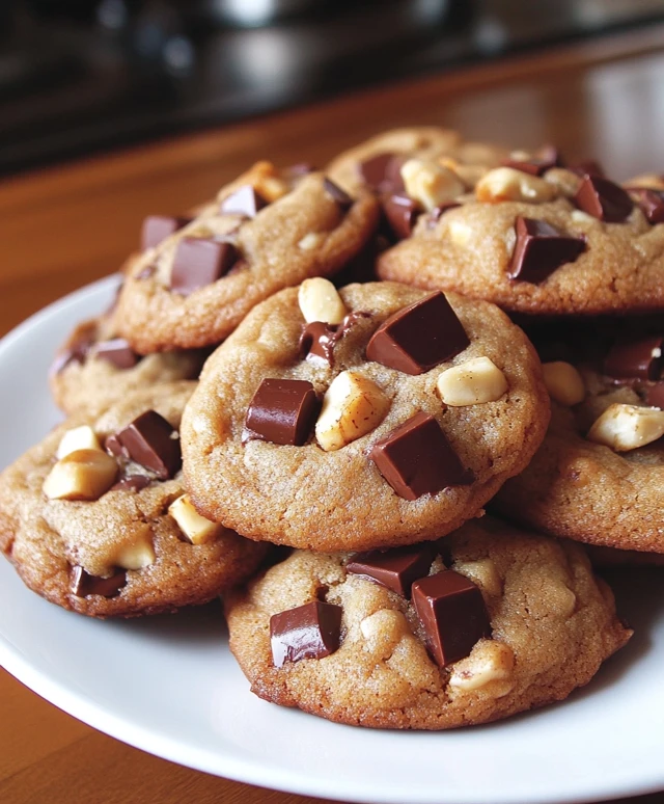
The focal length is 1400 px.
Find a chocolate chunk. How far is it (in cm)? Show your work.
Pixel: (418, 337)
Endpoints: (366, 356), (459, 320)
Span in the image = sqrt((459 - 366)**2 + (356 - 320)**2) = 100 px
True span ~ 2.0 cm
Depth = focal length * true span / span in the image = 1400 * 2.0 / 100 = 28.0 cm
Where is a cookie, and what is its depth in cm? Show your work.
Pixel: (425, 631)
Endpoints: (232, 643), (615, 615)
Span in the image = sqrt((615 - 232)**2 + (643 - 615)**2) = 384 px
True span ~ 7.2 cm
Depth = focal length * true span / span in the image = 1400 * 7.2 / 384 = 26.2 cm
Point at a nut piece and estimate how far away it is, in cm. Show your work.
Pixel: (350, 410)
Endpoints: (321, 446), (372, 381)
Span in the image = sqrt((372 - 321)**2 + (446 - 381)**2) = 83 px
True span ~ 1.6 cm
Depth = focal length * true span / span in the image = 1400 * 1.6 / 83 = 27.0 cm
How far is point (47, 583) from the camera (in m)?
0.28
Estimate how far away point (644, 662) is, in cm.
26.5
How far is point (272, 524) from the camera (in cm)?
26.3
